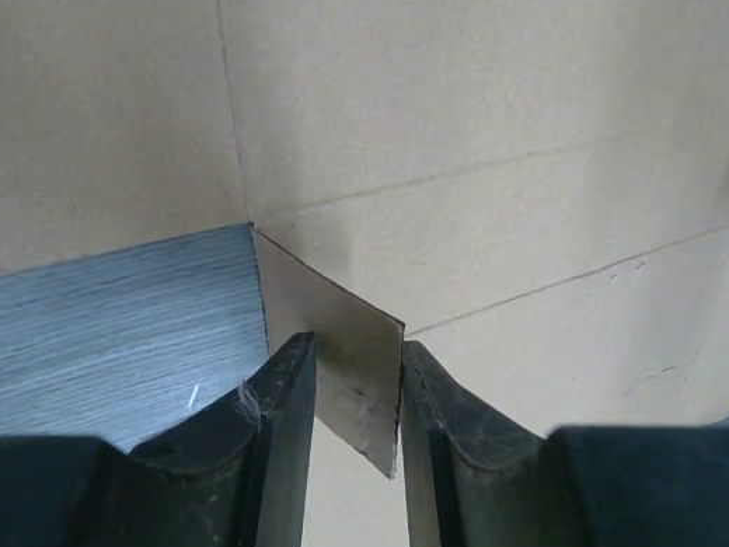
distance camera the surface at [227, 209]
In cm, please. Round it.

The surface at [227, 209] sits about 15 centimetres away.

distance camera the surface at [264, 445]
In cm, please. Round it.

I'd say 8 centimetres.

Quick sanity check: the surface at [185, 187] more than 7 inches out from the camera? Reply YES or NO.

NO

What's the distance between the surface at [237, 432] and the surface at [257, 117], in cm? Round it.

Roughly 9 centimetres in a straight line.

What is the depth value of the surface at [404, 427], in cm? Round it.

It's 12 centimetres away.

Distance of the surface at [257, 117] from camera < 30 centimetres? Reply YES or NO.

YES

